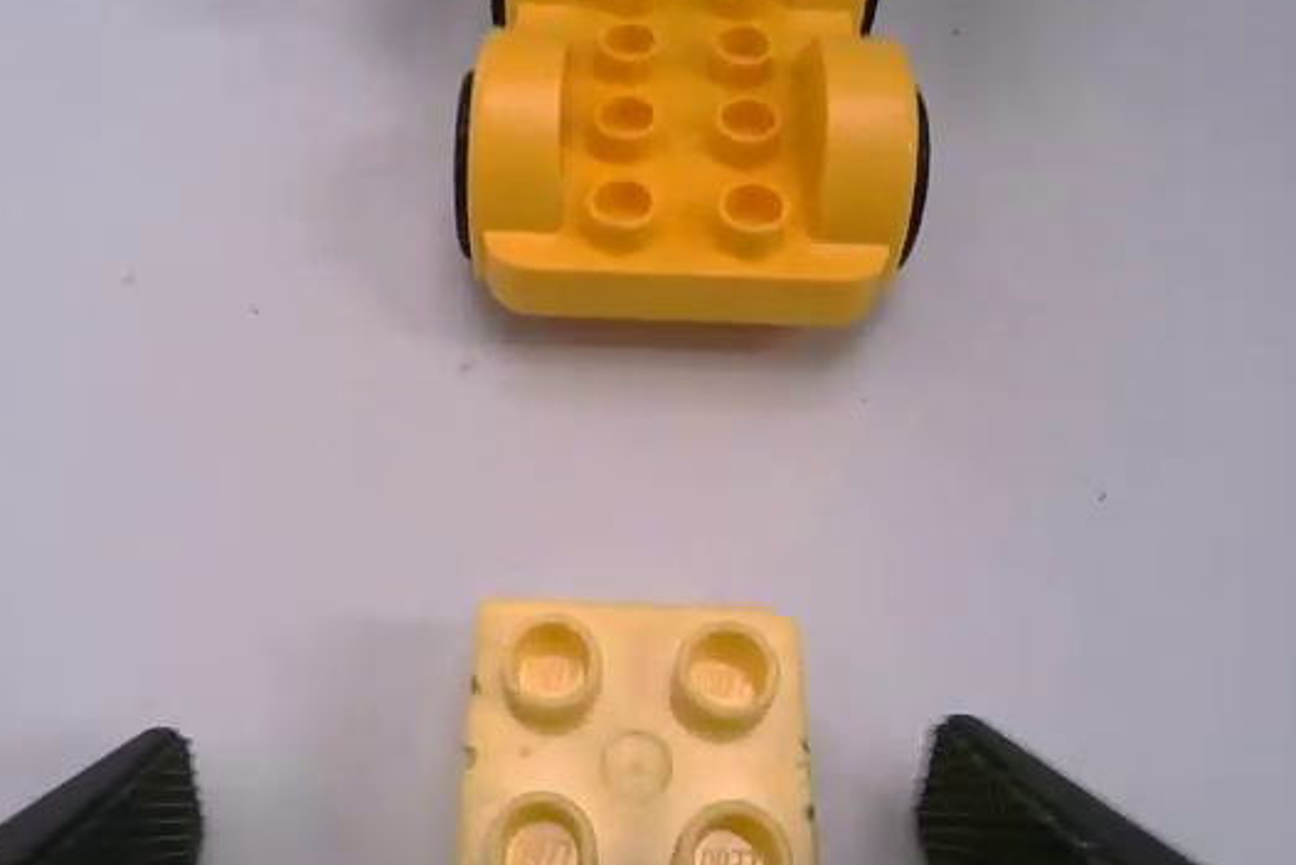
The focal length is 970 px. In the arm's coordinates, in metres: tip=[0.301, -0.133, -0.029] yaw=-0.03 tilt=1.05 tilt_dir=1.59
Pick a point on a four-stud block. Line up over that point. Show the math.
Four-stud block: pixel (634, 765)
Where the gripper would land: (560, 777)
Gap right in the picture: about 0.007 m
Gap up in the picture: about -0.002 m
Picture right, in the arm's axes = (cos(yaw), sin(yaw)) = (cos(-0.03), sin(-0.03)) = (1.000, -0.030)
Picture up, in the arm's axes = (-sin(yaw), cos(yaw)) = (0.030, 1.000)
Move = gap right * picture right + gap up * picture up = 0.007 * (1.000, -0.030) + (-0.002) * (0.030, 1.000) = (0.007, -0.002) m
New position = tip + move = (0.301, -0.133) + (0.007, -0.002) = (0.308, -0.135) m
Distance to move = sqrt(0.007^2 + (-0.002)^2) = 0.007 m
Lined up already (within 0.02 m)? 0.007 < 0.02, so yes
